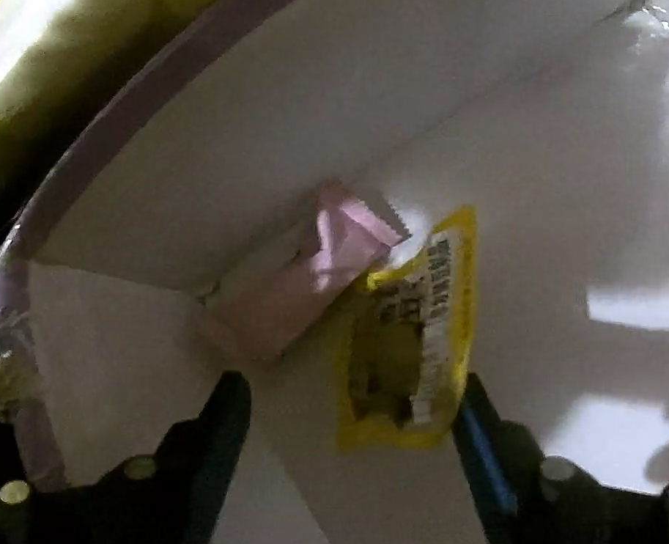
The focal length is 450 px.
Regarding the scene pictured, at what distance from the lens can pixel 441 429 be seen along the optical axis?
0.342 feet

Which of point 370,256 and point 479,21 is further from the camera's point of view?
point 370,256

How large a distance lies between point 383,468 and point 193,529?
0.117m

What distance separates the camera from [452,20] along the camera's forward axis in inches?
4.80

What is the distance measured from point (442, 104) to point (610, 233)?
8.5cm

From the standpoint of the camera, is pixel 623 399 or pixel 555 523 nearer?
pixel 555 523

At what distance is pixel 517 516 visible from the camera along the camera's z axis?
6.9 cm

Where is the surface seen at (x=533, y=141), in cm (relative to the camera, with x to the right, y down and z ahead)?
(8.2, -5.4, 16.9)

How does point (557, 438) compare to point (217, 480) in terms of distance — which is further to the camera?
point (557, 438)

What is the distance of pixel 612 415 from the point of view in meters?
0.141

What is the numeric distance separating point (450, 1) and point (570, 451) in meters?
0.161

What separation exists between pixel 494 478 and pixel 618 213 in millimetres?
130

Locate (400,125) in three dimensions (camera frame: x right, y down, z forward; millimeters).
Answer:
(25, -56, 165)

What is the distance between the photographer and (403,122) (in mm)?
163

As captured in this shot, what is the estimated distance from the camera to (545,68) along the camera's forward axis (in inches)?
6.74

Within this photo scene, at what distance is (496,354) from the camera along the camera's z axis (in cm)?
15.9

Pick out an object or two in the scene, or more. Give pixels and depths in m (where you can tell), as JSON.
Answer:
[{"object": "pink packet", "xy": [300, 281]}, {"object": "white box", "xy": [599, 267], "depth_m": 0.153}, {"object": "yellow packet", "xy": [409, 340]}]

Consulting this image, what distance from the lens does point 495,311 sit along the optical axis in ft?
0.529
